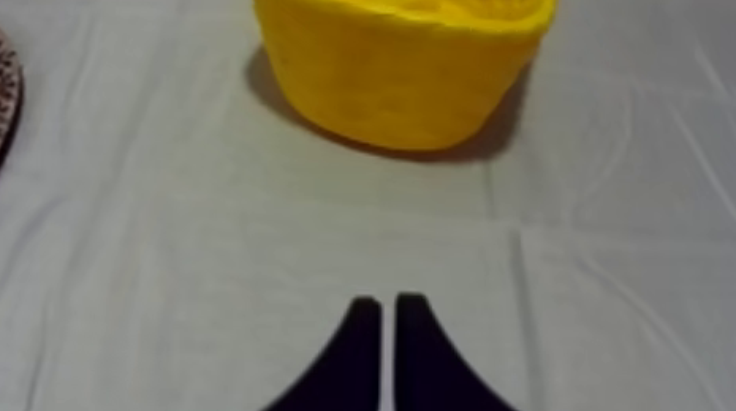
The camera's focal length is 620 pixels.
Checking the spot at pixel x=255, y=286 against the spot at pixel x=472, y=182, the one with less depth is the spot at pixel x=255, y=286.
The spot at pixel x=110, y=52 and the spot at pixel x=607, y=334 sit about 376 mm from each other.
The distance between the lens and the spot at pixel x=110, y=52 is 408 mm.
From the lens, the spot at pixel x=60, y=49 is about 403 mm away.
